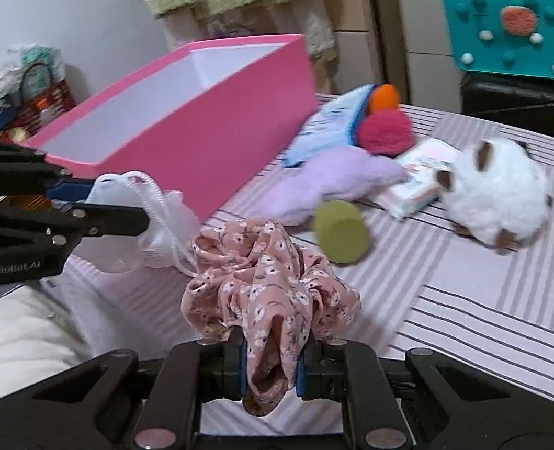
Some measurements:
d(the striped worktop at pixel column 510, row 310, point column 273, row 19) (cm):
123.5
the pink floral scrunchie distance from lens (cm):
11.2
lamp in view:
No.
